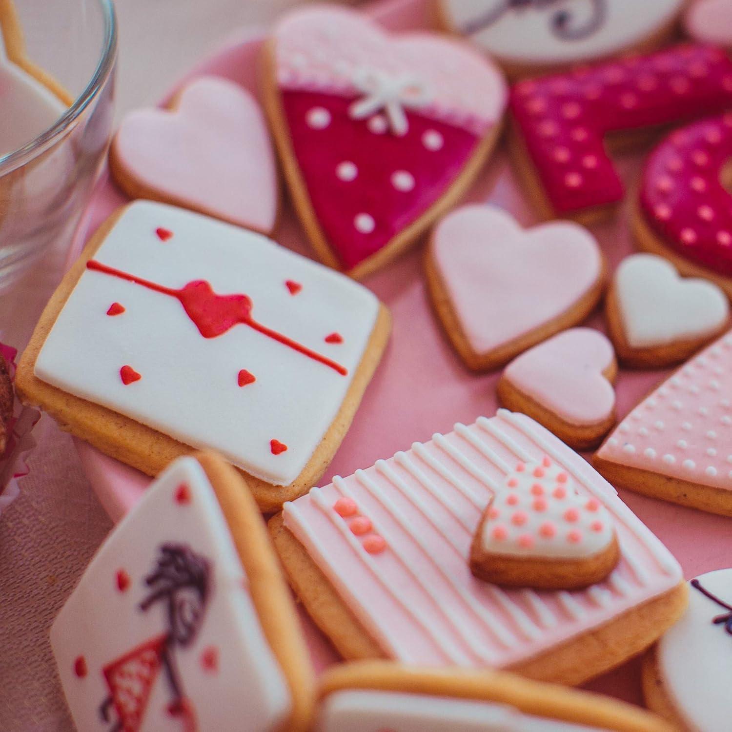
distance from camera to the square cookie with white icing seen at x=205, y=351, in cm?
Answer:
Roughly 25.7 cm from the viewpoint.
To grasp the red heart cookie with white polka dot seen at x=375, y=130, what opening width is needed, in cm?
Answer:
Roughly 6.2 cm.
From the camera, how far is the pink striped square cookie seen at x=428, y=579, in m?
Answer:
Estimated at 0.231 m.
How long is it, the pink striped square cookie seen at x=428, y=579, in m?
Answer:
About 0.081 m.
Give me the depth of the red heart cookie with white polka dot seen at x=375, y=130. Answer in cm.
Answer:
It's roughly 30.6 cm from the lens.
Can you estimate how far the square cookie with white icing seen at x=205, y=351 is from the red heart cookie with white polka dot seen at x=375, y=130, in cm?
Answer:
Estimated: 8.2 cm.
